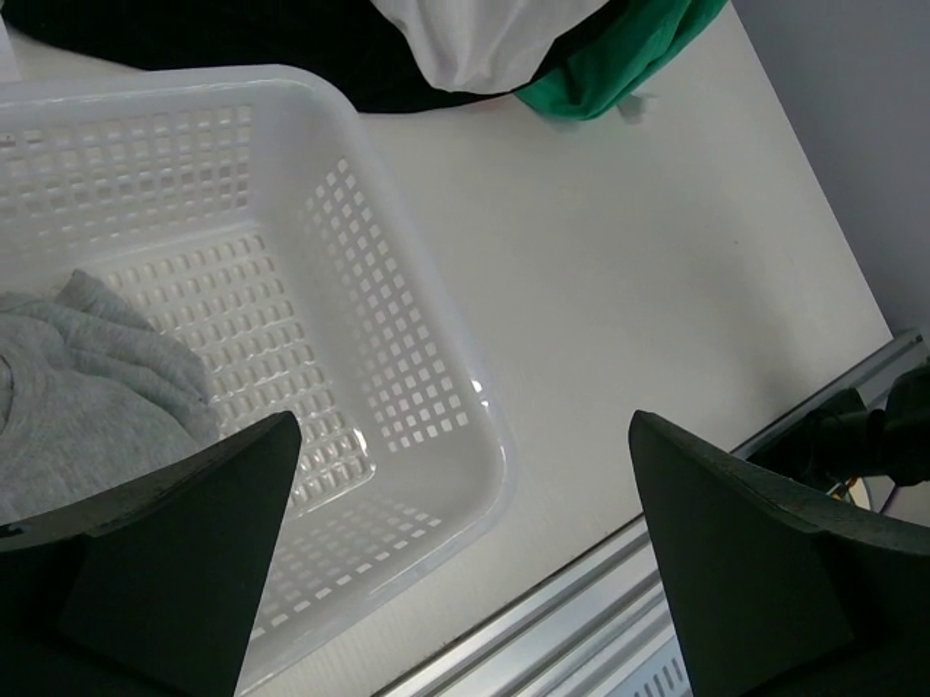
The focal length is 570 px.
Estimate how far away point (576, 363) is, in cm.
47.1
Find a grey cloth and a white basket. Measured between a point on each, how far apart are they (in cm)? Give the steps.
Grey cloth: pixel (105, 400), depth: about 25.4 cm
White basket: pixel (227, 196), depth: about 34.3 cm
Difference in the image plane: about 11.8 cm
Depth difference = 34.3 - 25.4 = 8.9 cm
Distance = sqrt(difference in the image plane^2 + depth difference^2) = sqrt(11.8^2 + 8.9^2) = 14.8 cm
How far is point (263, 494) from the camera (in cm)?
12.6
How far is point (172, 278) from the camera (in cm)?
34.1
